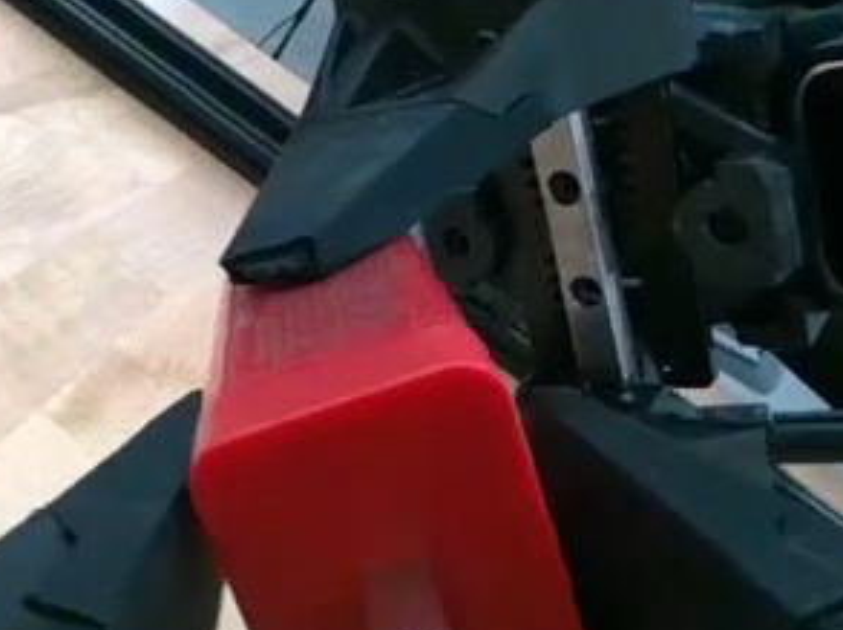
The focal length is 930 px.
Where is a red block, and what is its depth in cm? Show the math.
Position in the image: (369, 501)
Opposite edges: (230, 583), (539, 491)
Apparent size = √((539 - 230)² + (583 - 491)²) = 322 px
Physical size ≈ 2.6 cm
Distance = focal length · physical size / apparent size = 930 · 2.6 / 322 = 7.5 cm
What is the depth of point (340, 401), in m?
0.073
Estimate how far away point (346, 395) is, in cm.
7.3
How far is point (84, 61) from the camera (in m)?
0.523
